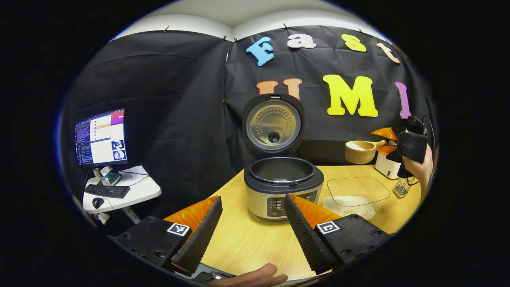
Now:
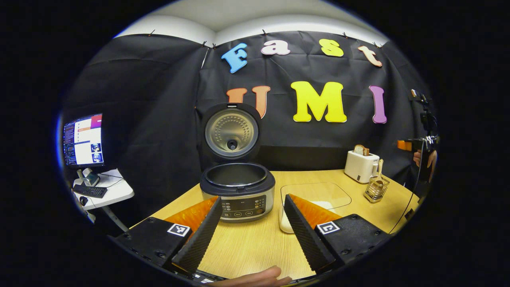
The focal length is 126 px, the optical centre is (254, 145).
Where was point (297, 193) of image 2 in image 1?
[335, 188]
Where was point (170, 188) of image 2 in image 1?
[198, 183]
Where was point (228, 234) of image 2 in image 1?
[272, 233]
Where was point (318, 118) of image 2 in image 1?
[352, 112]
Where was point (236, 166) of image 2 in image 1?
[280, 160]
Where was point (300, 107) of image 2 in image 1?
[333, 100]
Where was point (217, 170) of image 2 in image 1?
[260, 165]
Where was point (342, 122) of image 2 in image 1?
[374, 117]
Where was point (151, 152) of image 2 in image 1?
[178, 147]
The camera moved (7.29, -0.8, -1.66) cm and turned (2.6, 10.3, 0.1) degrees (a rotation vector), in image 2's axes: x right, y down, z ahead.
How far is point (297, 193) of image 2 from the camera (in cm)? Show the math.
In image 1: (335, 188)
Lens distortion: too large to triangulate
Depth by eye ≈ 47.0 cm
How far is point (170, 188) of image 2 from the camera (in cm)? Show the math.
In image 1: (198, 183)
Lens distortion: too large to triangulate
Depth by eye ≈ 75.9 cm
